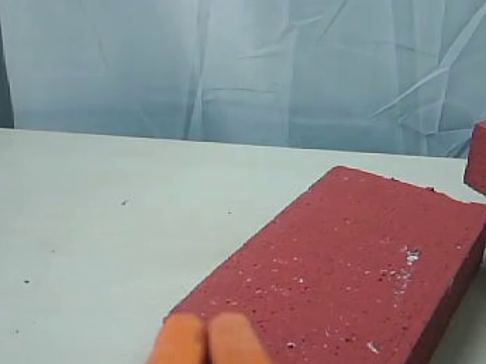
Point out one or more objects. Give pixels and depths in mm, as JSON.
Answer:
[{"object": "angled brick", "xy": [358, 280], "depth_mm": 411}]

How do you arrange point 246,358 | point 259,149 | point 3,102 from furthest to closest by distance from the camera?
1. point 3,102
2. point 259,149
3. point 246,358

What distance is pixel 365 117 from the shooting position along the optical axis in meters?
0.757

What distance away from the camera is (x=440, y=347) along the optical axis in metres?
0.439

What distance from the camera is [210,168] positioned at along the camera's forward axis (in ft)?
2.148

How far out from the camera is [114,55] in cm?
73.8

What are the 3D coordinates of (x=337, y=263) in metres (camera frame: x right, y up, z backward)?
(0.057, -0.050, -0.425)

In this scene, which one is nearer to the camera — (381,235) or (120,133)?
(381,235)

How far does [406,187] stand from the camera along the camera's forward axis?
1.726 ft

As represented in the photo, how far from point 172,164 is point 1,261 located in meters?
0.211

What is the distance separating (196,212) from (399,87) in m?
0.289

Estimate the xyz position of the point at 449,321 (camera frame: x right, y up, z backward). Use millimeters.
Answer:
(131, -89, -456)

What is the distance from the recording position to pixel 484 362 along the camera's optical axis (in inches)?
16.95

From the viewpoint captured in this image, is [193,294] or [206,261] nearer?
[193,294]

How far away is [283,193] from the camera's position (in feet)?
2.018

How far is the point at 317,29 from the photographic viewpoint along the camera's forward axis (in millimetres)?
717

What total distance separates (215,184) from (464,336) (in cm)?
25.8

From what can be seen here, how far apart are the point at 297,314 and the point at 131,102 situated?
44.3cm
